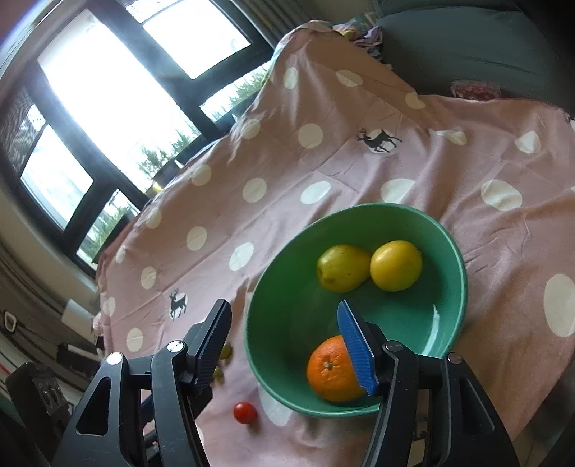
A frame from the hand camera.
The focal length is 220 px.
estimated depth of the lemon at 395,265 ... 191 mm
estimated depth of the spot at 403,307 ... 197 mm
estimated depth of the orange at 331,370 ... 155 mm
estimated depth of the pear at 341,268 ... 226 mm
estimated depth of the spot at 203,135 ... 1080 mm
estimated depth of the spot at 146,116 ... 922 mm
